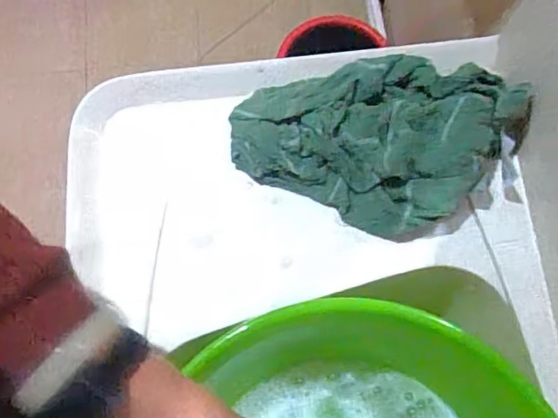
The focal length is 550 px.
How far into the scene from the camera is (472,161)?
45.1 cm

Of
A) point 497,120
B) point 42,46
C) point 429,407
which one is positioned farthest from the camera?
point 42,46

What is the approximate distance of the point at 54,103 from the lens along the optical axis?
1.63 m

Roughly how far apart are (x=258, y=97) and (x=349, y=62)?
0.09 m

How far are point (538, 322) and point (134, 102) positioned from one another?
1.337 ft

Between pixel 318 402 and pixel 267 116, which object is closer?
pixel 267 116

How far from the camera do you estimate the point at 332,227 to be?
1.599 feet

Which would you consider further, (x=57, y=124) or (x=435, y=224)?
(x=57, y=124)

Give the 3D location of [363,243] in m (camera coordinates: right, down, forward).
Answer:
(0.073, 0.030, 0.480)

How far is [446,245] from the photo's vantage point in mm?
479

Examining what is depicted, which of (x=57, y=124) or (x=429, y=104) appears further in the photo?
(x=57, y=124)

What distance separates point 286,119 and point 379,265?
152 millimetres

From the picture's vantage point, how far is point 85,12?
155.0 cm

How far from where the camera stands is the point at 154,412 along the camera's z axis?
32.3 cm

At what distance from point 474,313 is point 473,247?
0.193ft

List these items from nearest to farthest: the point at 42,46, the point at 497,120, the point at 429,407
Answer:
the point at 497,120 < the point at 429,407 < the point at 42,46

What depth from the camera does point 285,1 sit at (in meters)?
1.50

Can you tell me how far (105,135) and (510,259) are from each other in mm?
383

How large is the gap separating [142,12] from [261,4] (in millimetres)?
340

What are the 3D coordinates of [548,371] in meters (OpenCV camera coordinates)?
(0.219, 0.132, 0.448)

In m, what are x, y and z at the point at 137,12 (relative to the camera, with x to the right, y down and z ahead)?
(-0.398, -0.555, 1.554)

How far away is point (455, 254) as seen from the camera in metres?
0.48

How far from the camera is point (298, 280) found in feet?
1.60
